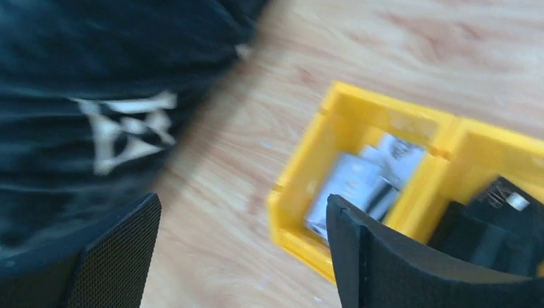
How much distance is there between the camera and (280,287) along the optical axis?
0.39m

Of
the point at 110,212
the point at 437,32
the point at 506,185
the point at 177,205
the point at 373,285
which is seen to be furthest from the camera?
the point at 177,205

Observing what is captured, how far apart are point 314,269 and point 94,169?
0.922ft

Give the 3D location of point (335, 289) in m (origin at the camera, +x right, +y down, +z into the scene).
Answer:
(0.065, 0.139, 0.358)

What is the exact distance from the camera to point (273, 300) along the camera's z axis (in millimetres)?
387

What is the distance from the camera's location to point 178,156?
0.54 metres

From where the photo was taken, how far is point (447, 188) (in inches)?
11.81

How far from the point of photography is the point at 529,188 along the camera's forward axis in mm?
305

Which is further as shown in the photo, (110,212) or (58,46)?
(110,212)

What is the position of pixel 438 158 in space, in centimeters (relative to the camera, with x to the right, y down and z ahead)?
(13.1, 0.3, 28.0)

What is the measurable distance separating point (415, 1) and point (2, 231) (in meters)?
0.56

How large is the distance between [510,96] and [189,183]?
1.301 ft

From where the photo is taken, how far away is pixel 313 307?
36.4 centimetres

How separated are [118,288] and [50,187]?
35.1cm

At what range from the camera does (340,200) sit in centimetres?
13.9

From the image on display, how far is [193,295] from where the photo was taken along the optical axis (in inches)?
17.28

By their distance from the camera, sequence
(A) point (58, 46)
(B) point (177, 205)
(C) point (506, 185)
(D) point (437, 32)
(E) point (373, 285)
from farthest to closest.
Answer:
(B) point (177, 205)
(D) point (437, 32)
(A) point (58, 46)
(C) point (506, 185)
(E) point (373, 285)

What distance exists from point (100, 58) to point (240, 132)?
0.20 metres

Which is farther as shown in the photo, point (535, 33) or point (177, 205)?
point (177, 205)

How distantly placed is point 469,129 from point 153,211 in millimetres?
246

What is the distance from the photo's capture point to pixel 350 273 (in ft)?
0.37

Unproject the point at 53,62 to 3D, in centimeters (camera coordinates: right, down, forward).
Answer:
(-23.3, -9.7, 36.1)
